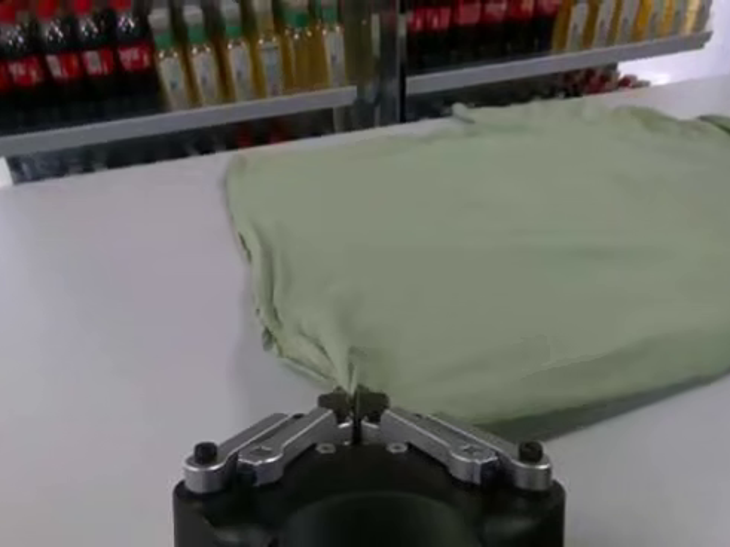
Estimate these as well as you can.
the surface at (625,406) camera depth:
28.6 centimetres
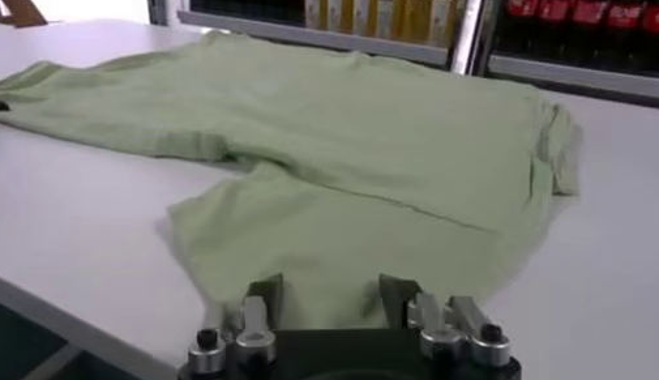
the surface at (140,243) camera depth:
28.8 centimetres
